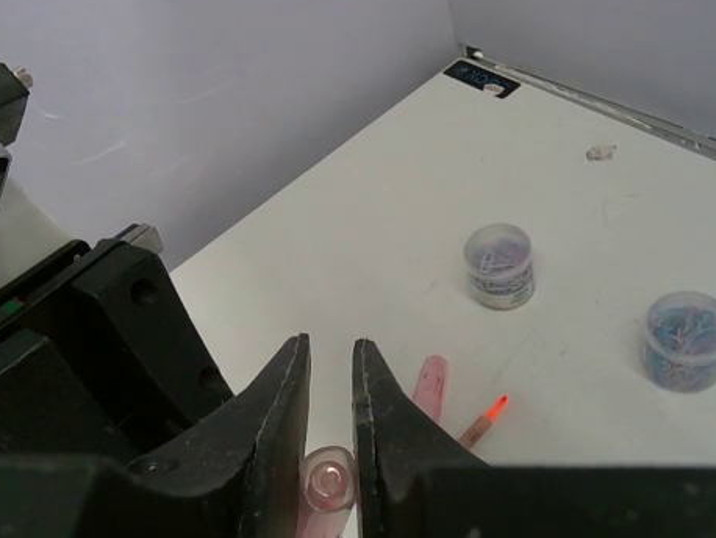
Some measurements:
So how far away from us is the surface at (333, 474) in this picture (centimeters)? 12.4
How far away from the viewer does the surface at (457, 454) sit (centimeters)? 8.0
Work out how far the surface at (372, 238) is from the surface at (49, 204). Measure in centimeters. 34.6
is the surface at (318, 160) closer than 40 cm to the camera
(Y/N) N
